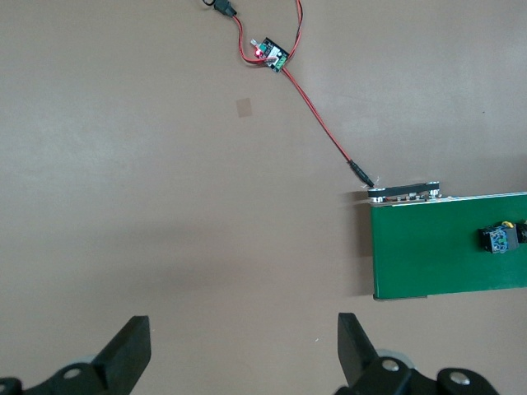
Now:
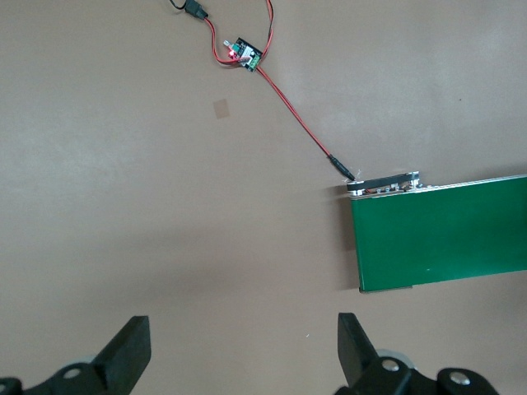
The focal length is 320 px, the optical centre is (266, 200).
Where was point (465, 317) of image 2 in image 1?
[476, 330]
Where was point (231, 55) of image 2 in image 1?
[258, 54]
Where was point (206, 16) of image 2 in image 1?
[234, 13]
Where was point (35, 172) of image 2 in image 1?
[52, 161]
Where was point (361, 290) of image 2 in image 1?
[375, 297]
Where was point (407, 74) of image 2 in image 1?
[432, 84]
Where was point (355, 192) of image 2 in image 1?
[375, 199]
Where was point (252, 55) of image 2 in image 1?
[279, 56]
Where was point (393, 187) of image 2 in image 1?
[412, 196]
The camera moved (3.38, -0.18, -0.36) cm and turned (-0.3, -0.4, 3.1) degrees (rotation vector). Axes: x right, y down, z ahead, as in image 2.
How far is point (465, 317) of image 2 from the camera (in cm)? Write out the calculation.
Match in image 1: (476, 330)
Lens distortion: small
Corrected for the turn = (476, 330) rotated by (0.3, 0.4, -3.1) degrees = (485, 317)
Disparity in x = 485 − 465 = 20 px
Pixels from centre = 485 − 266 = 219 px
Depth = (focal length × move right − pixels from centre × move ahead) / disparity = (320 × 3.38 − 219 × (-0.36)) / 20 = (1081.6 − (-78.84)) / 20 = 1160.44 / 20 = 58.0 cm
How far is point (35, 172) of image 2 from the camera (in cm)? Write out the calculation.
Match in image 1: (52, 161)
Lens distortion: small
Corrected for the turn = (52, 161) rotated by (0.3, 0.4, -3.1) degrees = (53, 171)
Disparity in x = 53 − 35 = 18 px
Pixels from centre = 53 − 266 = -213 px
Depth = (focal length × move right − pixels from centre × move ahead) / disparity = (320 × 3.38 − (-213) × (-0.36)) / 18 = (1081.6 − 76.68) / 18 = 1004.92 / 18 = 55.8 cm
